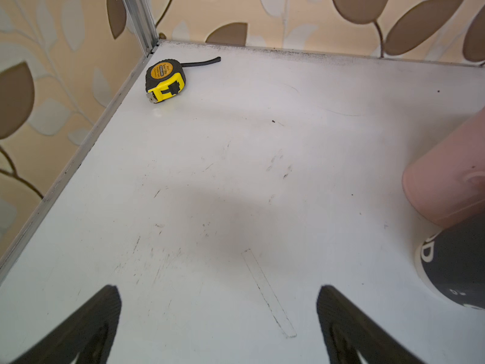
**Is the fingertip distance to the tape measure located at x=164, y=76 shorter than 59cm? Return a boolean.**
True

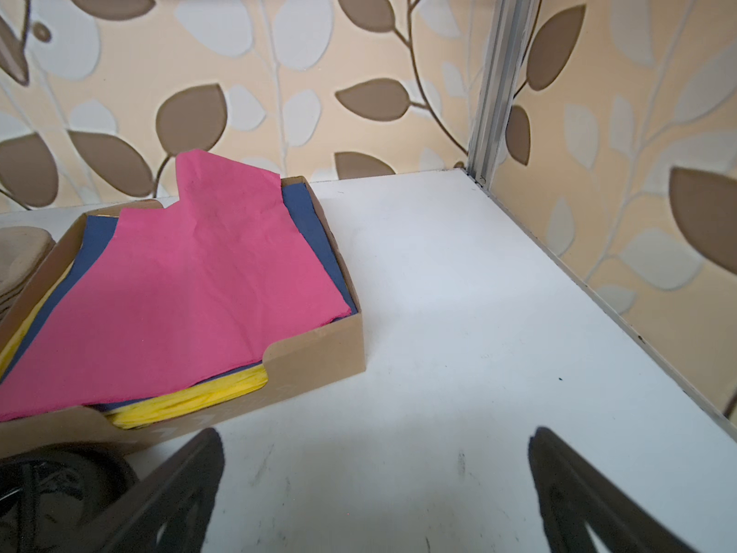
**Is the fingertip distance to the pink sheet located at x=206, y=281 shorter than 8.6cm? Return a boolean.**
False

